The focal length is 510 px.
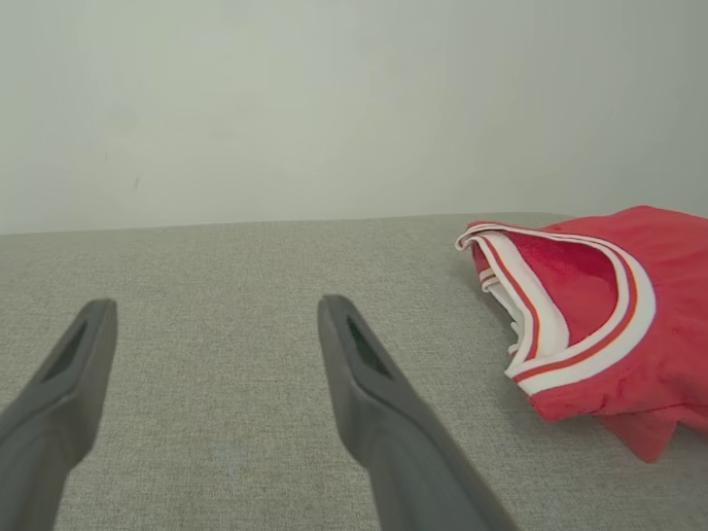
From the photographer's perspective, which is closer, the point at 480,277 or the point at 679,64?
the point at 480,277

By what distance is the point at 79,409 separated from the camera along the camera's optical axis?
0.075 metres

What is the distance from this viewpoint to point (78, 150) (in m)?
0.575

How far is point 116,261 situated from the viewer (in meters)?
0.378

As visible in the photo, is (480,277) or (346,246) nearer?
(480,277)

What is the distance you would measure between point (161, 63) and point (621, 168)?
57.6 centimetres

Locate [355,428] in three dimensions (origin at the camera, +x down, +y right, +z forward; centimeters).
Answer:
(2.8, 0.0, 8.9)

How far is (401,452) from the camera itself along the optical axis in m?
0.077

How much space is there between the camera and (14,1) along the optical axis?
49.7 centimetres

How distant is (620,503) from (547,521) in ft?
0.114

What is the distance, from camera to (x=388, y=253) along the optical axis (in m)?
0.420

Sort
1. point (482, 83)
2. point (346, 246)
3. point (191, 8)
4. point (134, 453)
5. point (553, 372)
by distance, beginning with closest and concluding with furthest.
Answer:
1. point (134, 453)
2. point (553, 372)
3. point (346, 246)
4. point (191, 8)
5. point (482, 83)

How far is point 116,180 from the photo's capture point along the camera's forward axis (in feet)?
1.963

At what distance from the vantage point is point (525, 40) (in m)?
0.630

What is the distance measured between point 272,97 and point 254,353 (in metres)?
0.402

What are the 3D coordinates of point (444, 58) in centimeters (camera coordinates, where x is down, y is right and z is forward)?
(-23.2, 9.6, 62.0)

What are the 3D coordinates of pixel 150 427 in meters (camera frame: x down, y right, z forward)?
(0.079, -0.098, 0.229)

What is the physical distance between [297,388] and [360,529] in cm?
8.0

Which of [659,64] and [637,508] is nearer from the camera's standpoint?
[637,508]

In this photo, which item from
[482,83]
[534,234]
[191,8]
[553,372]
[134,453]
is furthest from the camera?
[482,83]

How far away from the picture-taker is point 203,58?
56.5cm

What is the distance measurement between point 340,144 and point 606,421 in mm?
454

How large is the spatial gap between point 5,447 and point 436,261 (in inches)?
14.45
